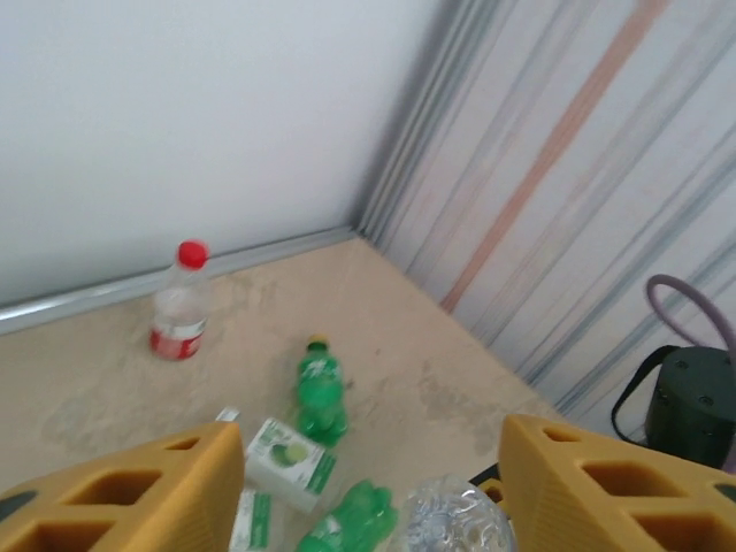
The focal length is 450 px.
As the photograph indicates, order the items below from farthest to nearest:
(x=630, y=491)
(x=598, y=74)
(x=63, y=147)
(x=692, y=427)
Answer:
(x=598, y=74) > (x=63, y=147) > (x=692, y=427) > (x=630, y=491)

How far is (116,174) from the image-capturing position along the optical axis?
0.596 meters

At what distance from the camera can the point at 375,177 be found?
3.286 feet

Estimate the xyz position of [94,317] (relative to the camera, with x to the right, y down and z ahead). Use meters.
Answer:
(-0.349, 0.058, 0.577)

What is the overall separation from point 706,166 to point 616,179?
0.379 ft

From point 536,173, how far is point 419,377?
0.413 metres

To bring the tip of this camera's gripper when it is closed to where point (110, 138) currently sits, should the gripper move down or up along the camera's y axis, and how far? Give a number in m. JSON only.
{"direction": "up", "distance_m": 0.204}

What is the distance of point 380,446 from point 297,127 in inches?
20.94

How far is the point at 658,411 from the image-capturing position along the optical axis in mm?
274

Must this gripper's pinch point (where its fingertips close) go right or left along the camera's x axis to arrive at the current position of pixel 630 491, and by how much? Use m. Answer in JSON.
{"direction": "right", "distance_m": 0.042}

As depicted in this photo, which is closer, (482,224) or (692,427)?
(692,427)

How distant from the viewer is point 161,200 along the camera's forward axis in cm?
67.4

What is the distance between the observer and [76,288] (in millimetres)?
640

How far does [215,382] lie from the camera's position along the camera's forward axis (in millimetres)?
575

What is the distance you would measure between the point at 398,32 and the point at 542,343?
63.1 centimetres

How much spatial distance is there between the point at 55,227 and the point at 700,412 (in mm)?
695

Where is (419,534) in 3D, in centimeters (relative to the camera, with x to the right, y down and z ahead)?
(2.6, 12.3, 21.0)

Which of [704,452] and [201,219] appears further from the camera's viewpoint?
[201,219]

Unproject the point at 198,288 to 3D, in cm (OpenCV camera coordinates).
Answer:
(-19.0, 1.7, 51.5)

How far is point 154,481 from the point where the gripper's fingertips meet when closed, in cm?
4.1

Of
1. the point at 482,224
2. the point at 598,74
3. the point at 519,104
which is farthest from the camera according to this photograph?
the point at 482,224

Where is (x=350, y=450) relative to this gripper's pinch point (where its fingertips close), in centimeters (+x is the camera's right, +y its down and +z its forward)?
(-1.8, 19.3, 48.1)

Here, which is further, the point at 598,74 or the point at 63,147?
the point at 598,74

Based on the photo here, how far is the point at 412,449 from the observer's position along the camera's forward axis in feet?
2.011

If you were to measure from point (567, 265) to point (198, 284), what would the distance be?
62.0 centimetres

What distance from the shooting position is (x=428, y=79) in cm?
86.3

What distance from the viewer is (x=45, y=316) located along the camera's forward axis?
0.555 m
